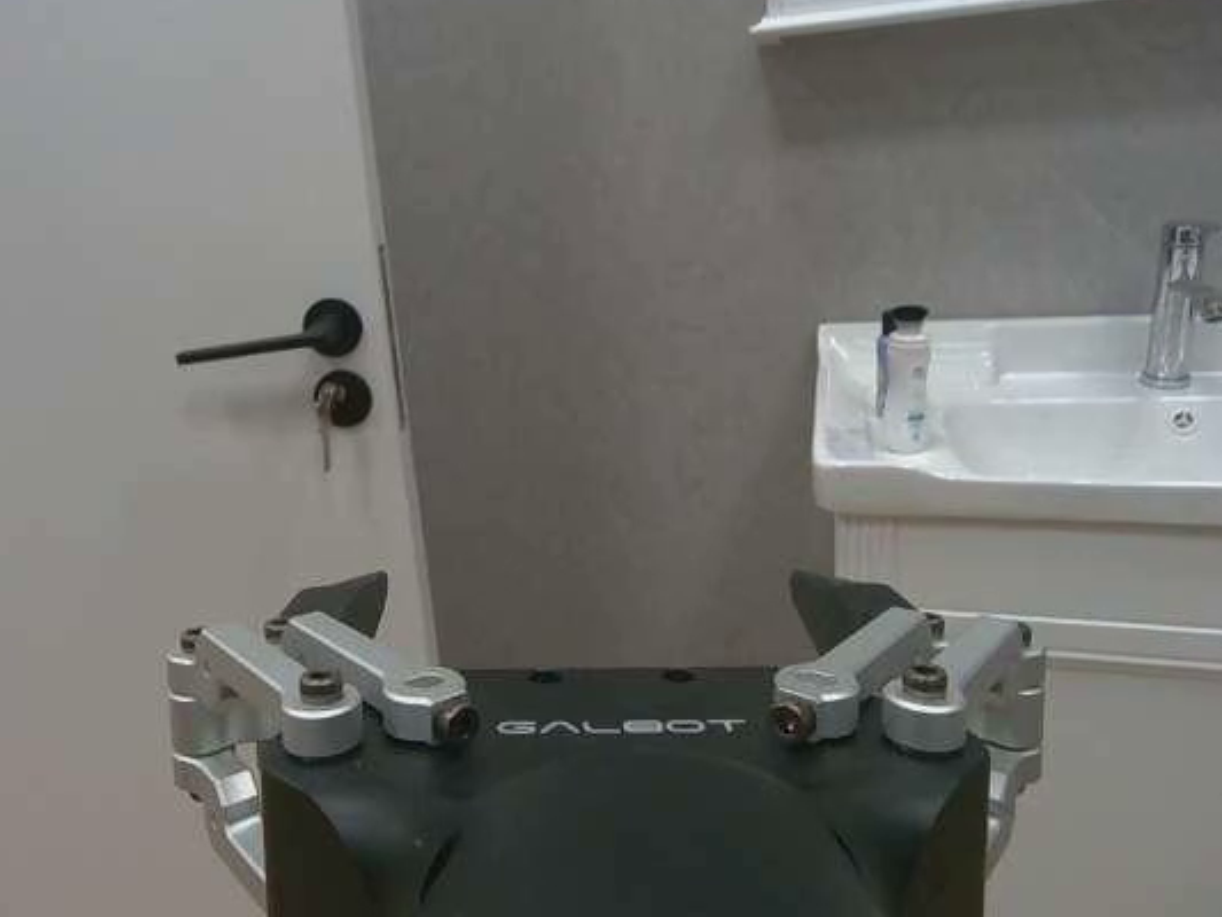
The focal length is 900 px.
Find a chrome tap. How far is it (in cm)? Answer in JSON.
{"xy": [1179, 301], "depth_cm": 98.5}
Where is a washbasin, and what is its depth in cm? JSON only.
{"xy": [1048, 429], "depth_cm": 102.4}
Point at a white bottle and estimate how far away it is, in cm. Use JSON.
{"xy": [904, 347], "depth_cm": 86.7}
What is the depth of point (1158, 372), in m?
1.023
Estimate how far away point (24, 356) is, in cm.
83.6
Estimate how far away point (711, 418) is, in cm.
127.9
